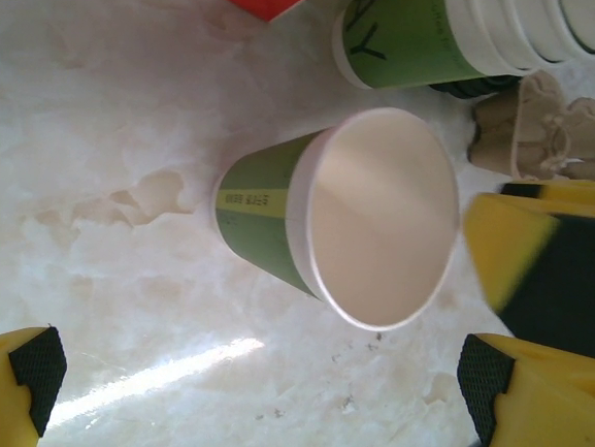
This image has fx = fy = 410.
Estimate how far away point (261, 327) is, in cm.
26.0
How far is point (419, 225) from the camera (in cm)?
19.1
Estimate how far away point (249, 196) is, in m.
0.187
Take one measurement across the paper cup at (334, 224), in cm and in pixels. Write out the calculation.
Real span ≈ 8.1 cm
Edge pixels: (297, 287), (403, 111)
Span in the image = √((403 − 297)² + (287 − 111)²) = 205 px
